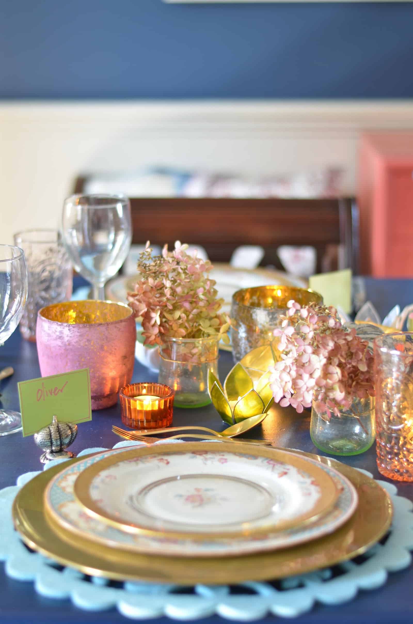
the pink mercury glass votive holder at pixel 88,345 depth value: 1.111m
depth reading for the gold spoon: 1.053m
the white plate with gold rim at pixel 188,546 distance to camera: 0.790m
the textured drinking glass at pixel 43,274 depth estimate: 1.425m
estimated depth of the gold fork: 1.030m
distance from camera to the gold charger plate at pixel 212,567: 0.783m
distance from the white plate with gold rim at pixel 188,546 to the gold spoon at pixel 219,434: 0.270m
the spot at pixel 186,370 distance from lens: 1.147m
